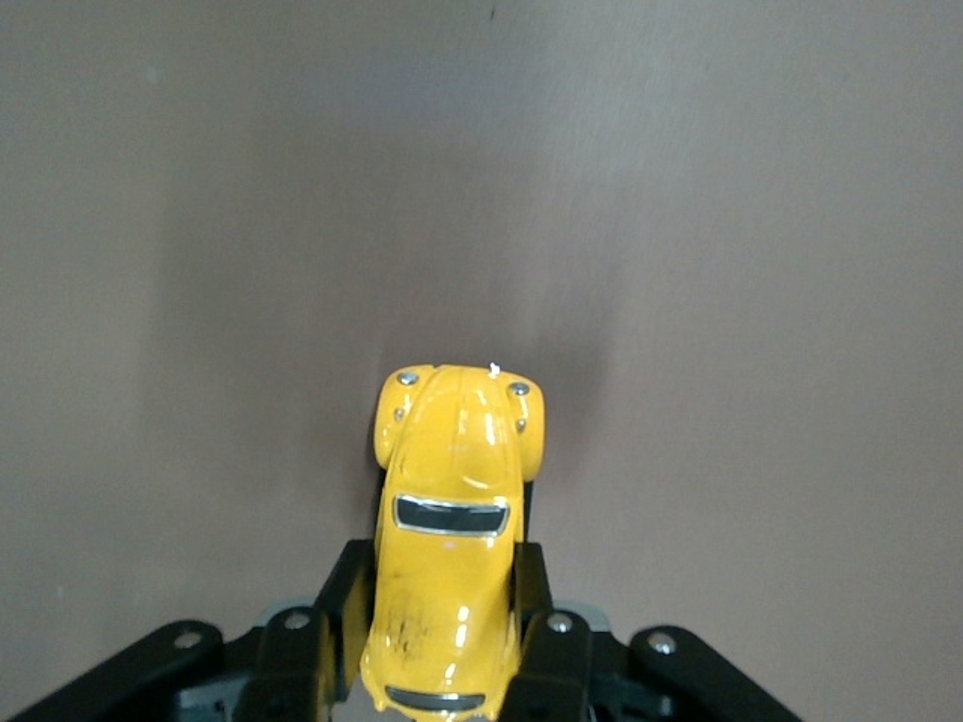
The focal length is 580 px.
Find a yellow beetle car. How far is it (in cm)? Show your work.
Position in the image: (459, 429)
Opposite edges: (377, 539), (514, 546)
Size in pixels = √((514 − 377)² + (546 − 539)²) = 137 px
Real size ≈ 3.5 cm
Depth = focal length × real size / size in pixels = 580 × 3.5 / 137 = 14.8 cm
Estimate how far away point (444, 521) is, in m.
0.148
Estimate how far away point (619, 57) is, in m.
0.175
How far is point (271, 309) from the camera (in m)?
0.174
